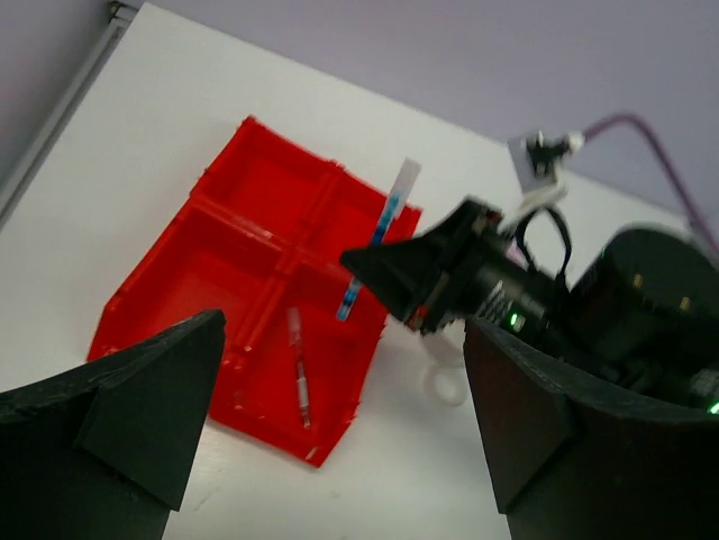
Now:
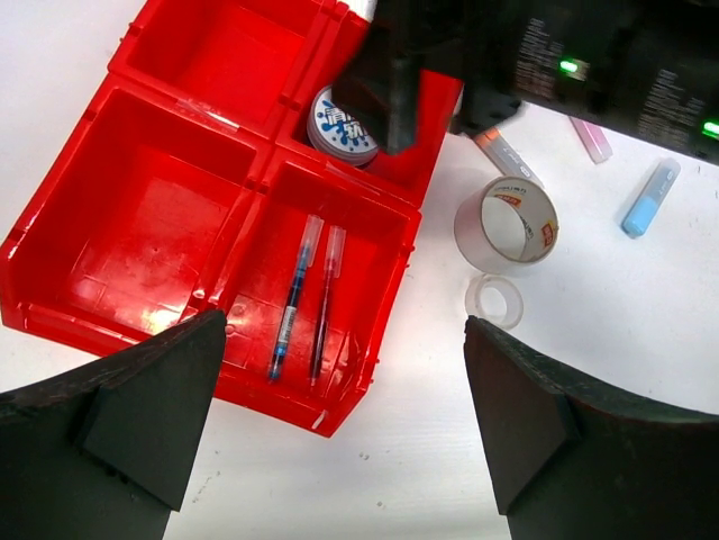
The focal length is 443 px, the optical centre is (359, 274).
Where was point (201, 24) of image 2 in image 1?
[244, 172]
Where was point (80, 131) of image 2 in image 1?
[169, 231]
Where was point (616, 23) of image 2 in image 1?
moved
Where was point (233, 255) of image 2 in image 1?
[261, 319]
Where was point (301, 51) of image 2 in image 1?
[315, 193]
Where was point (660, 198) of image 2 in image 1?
hidden
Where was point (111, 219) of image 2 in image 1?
[167, 296]
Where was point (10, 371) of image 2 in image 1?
hidden
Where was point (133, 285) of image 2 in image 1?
hidden
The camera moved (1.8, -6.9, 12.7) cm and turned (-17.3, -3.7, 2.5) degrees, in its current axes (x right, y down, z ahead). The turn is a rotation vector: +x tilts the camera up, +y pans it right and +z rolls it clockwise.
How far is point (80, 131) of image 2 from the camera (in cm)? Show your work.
Same point in image 1: (169, 231)
Lens distortion: small
Without the rotation = (169, 231) rotated by (17.3, 3.7, -2.5) degrees = (185, 99)
Parallax in x = 185 - 80 = 105 px
Pixels from centre = 185 - 359 = -174 px
Depth = (focal length * move right - pixels from centre * move ahead) / parallax = (443 * 1.8 - (-174) * 12.7) / 105 = (797.4 - (-2209.8)) / 105 = 3007.2 / 105 = 28.6 cm
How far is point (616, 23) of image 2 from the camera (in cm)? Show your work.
Same point in image 1: it moved, so can't triangulate
Depth by eye ≈ 16.3 cm
